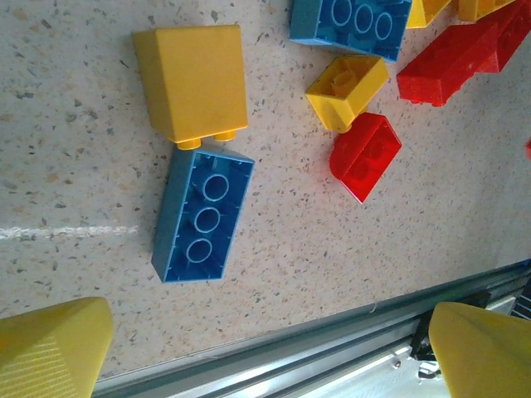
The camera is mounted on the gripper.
In this wrist-camera shot, is the small red lego at (365, 157) to the right or the left of the blue lego at (203, 211)?
right

Pretend the robot grabs the small yellow lego at (348, 90) and brings it to the blue lego at (203, 211). Does the gripper carry it left or right in the frame?
left

To land on the small yellow lego at (348, 90), should the small red lego at (365, 157) move up or down on screen?
up

